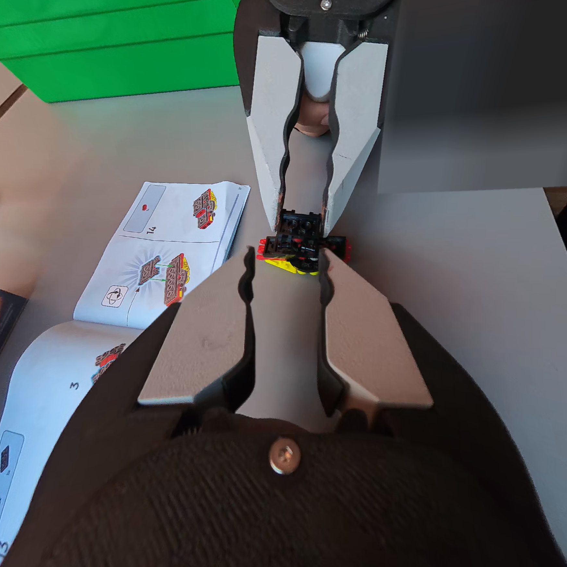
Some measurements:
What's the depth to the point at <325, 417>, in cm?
approximately 15 centimeters
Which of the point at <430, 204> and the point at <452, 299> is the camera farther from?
the point at <430, 204>
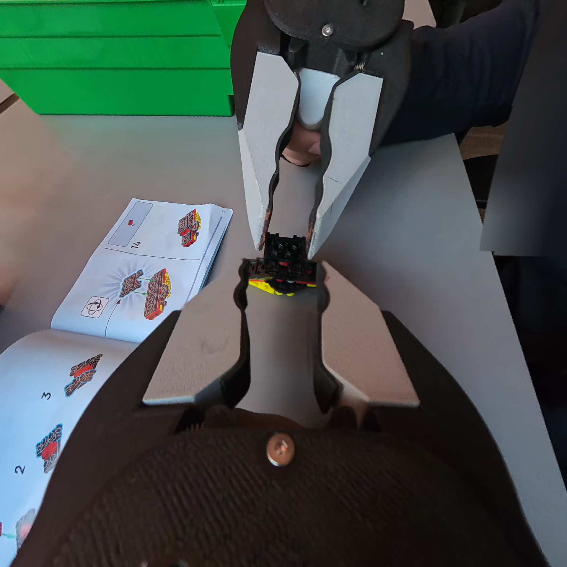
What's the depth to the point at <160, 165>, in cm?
approximately 26 centimeters
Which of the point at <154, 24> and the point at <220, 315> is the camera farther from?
the point at <154, 24>
